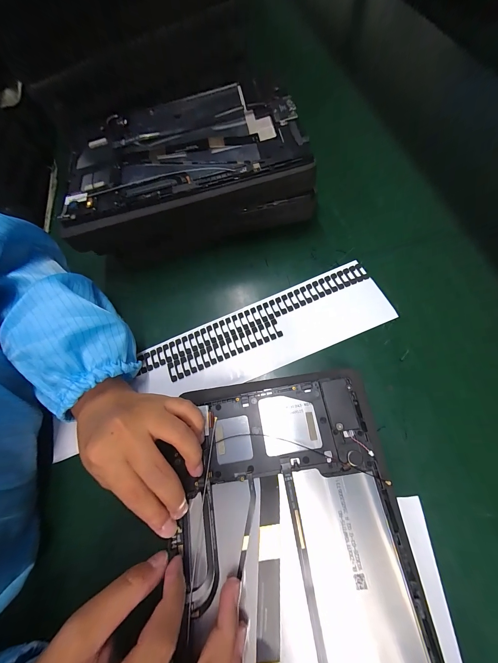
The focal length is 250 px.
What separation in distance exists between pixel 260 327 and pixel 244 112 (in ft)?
0.693

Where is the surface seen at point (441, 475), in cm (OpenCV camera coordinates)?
(14.4, 10.7, 18.7)

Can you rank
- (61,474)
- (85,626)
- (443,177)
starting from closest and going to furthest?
(85,626) → (61,474) → (443,177)

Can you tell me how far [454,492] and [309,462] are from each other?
0.108 meters

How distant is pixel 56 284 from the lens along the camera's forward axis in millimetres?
207

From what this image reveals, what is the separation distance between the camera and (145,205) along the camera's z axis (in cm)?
23.1

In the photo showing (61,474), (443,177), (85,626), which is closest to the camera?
(85,626)

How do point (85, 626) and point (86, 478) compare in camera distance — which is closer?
point (85, 626)

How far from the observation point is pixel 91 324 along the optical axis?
206 millimetres

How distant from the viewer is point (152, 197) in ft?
0.754

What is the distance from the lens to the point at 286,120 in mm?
233

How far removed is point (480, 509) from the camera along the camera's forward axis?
0.177 metres

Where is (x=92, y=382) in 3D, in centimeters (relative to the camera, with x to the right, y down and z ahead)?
(-12.6, 4.1, 20.0)

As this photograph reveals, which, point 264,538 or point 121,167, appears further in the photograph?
point 121,167

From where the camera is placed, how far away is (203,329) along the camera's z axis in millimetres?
258

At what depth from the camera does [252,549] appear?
16.5 centimetres

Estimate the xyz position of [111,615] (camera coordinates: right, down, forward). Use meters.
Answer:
(-0.075, 0.155, 0.137)

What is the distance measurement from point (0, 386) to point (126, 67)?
1.183ft

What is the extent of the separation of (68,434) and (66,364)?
0.086m

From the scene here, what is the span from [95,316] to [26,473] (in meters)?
0.136

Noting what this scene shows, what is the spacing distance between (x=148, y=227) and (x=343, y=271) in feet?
0.655

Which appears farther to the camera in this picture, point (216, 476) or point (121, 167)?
point (121, 167)

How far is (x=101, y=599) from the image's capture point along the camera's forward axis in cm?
14.1
